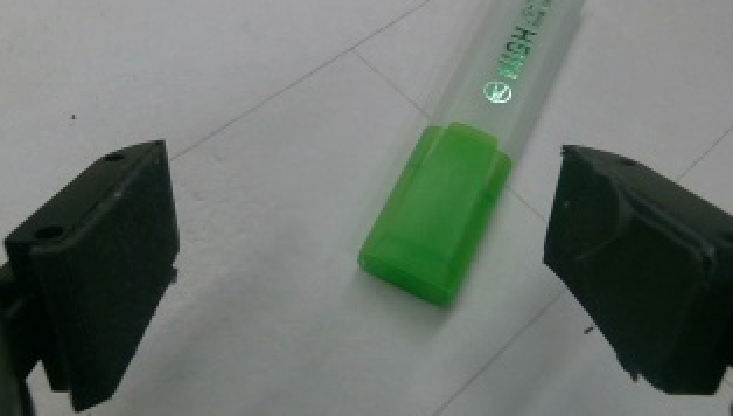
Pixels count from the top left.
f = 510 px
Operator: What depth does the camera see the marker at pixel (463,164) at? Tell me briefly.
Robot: 0.128 metres, roughly.
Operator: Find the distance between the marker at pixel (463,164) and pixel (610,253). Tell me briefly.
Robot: Best guess: 0.047 metres.
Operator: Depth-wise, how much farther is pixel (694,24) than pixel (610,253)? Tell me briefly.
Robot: Depth difference is 0.084 metres.
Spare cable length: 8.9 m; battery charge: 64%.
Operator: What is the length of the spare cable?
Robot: 8.9 m
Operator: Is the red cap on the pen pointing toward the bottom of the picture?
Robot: It does, but the cap is green.
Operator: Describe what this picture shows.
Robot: A highlighter with a green cap and a translucent body lies on a white surface marked with thin lines, between two black gripper fingers.
